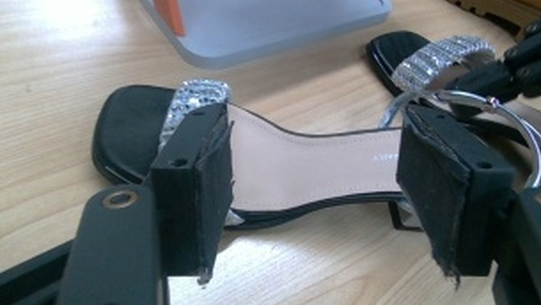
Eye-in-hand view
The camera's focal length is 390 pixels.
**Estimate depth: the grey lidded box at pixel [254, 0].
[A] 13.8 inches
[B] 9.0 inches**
A

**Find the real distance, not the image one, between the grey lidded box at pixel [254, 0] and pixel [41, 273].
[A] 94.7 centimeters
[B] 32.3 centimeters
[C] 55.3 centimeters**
B

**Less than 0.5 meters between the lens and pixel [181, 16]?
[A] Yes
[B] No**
A

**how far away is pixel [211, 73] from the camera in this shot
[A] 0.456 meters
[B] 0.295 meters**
B

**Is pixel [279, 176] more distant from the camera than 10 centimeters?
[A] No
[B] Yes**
B

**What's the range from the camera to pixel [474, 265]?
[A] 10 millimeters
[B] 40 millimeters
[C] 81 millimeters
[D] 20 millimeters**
C

